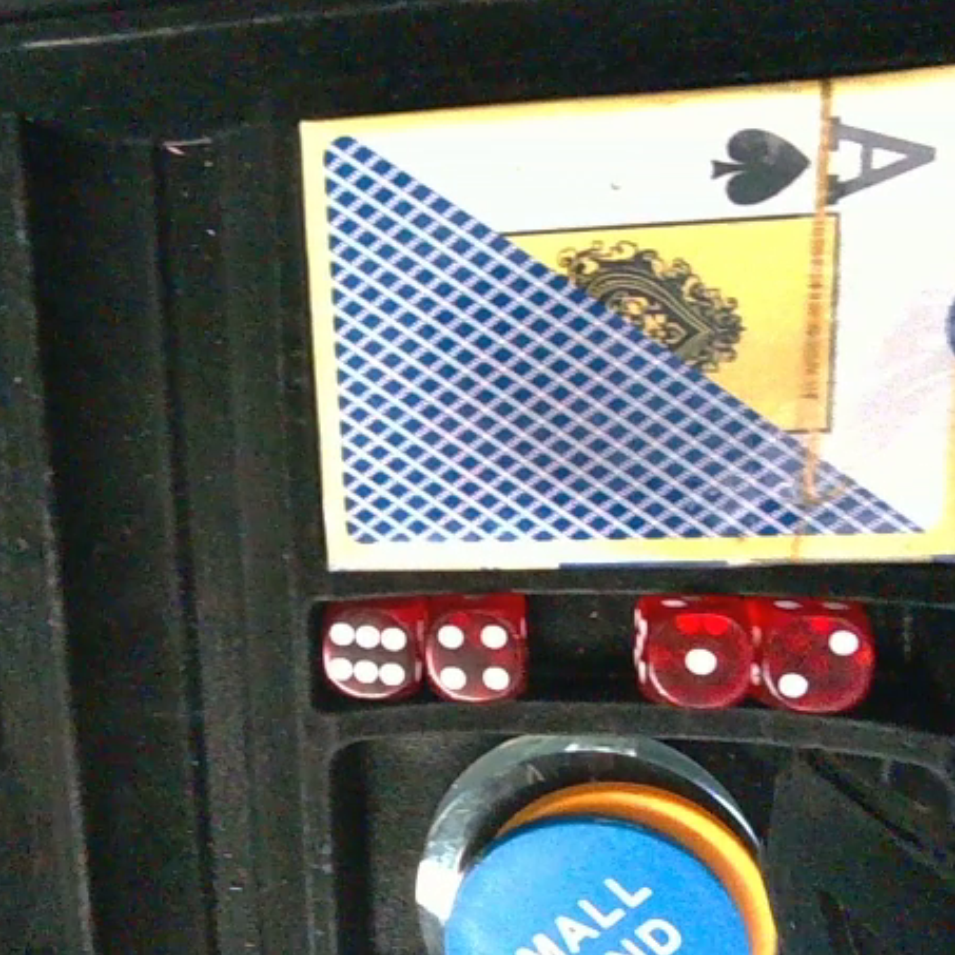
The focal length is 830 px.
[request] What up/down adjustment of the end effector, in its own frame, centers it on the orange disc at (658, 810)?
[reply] down 31 mm
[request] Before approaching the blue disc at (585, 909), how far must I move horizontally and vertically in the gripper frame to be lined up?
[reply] right 30 mm / down 46 mm
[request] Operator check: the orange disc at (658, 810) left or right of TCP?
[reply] right
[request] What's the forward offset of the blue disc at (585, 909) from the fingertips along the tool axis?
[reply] 20 mm
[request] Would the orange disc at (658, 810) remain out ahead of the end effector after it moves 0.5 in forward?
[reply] yes
